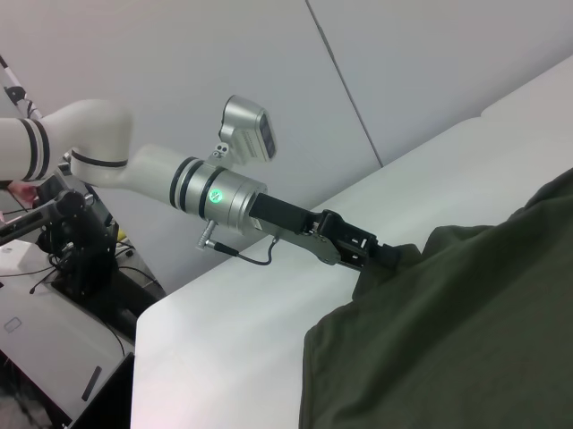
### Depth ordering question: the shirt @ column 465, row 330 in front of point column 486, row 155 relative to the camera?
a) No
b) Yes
b) Yes

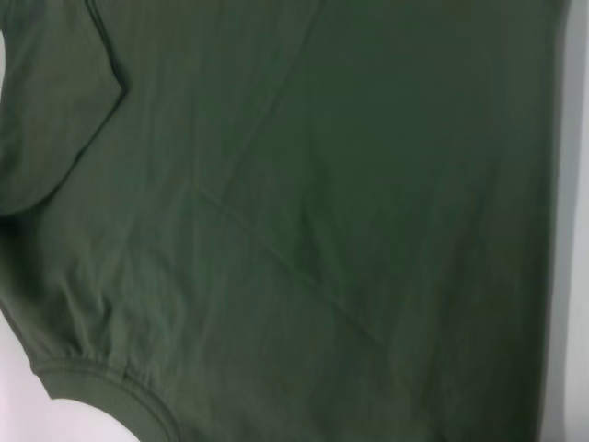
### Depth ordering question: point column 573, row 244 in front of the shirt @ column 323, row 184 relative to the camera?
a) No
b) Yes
b) Yes

